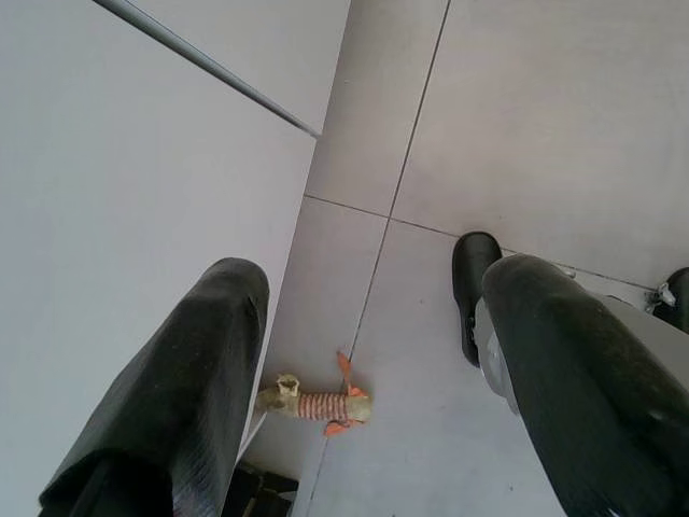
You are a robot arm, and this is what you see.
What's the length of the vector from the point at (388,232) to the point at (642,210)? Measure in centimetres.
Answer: Approximately 35.4 cm
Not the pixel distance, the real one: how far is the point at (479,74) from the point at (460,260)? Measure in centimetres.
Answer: Approximately 26.1 cm
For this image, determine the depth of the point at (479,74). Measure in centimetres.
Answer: Approximately 60.9 cm
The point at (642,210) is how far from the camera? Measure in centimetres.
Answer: Approximately 59.9 cm
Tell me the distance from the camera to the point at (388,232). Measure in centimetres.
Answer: Approximately 67.5 cm
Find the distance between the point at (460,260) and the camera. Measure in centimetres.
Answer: Approximately 62.8 cm
